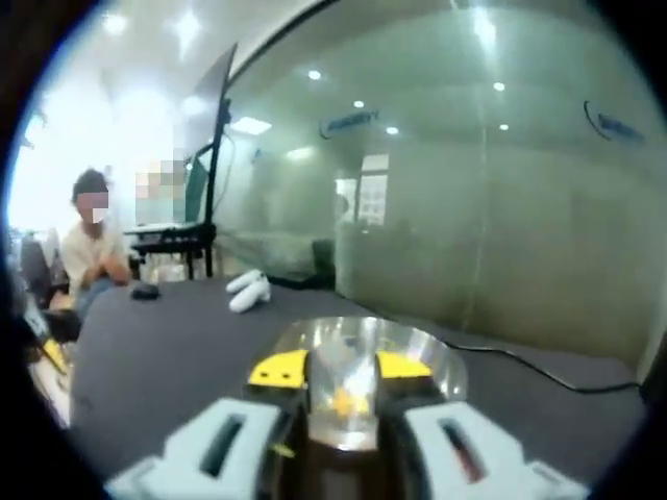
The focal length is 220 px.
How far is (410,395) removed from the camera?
2.54 inches

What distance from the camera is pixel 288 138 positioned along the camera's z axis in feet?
2.672

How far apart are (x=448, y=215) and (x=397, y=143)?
0.235 meters

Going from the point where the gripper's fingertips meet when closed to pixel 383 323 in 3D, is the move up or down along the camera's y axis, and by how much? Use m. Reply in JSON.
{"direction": "down", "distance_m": 0.038}

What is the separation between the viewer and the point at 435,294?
495 mm

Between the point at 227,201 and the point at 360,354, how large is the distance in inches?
53.52

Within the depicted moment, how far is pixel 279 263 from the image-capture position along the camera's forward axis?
3.005 feet

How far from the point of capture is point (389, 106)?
1.687 ft

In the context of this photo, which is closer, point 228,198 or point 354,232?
point 354,232

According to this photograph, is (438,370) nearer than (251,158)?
Yes

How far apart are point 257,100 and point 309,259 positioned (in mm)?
1022

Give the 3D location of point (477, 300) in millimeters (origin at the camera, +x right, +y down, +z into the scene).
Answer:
(303, 108, 418)

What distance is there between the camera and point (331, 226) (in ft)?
2.316

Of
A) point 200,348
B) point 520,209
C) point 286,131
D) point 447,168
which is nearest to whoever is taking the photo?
point 200,348

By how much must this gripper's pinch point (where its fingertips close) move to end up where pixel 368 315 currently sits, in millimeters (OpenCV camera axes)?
(50, 95, 381)

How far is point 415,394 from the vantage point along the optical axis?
0.212ft

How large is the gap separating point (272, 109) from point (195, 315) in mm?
990

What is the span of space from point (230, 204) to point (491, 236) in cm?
135.2

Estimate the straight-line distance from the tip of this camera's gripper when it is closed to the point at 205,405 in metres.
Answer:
0.222

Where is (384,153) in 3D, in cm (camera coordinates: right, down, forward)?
(11.2, -27.1, 55.1)

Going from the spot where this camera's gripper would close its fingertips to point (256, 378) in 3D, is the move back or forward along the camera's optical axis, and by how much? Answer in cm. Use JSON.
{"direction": "back", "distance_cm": 5.5}

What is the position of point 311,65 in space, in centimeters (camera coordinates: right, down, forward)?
(-14.2, -83.2, 70.0)

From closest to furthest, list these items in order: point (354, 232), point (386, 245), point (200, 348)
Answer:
1. point (200, 348)
2. point (386, 245)
3. point (354, 232)

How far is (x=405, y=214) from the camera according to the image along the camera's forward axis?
53.1 cm

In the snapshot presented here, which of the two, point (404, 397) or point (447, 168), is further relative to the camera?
point (447, 168)

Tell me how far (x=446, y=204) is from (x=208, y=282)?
72.1 centimetres

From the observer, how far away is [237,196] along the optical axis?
46.26 inches
